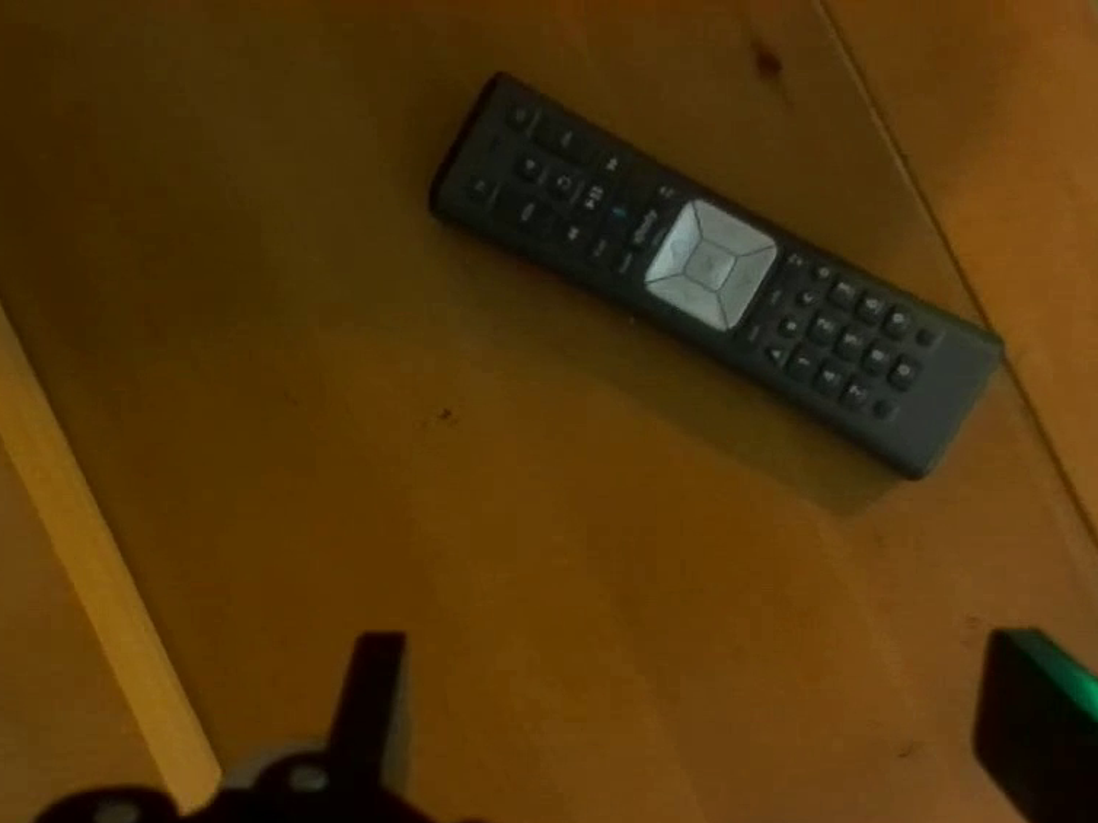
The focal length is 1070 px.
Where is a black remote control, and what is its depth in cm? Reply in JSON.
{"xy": [878, 361], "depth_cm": 34.7}
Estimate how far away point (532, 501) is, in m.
0.375
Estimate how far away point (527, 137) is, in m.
0.361
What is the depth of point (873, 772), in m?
0.365
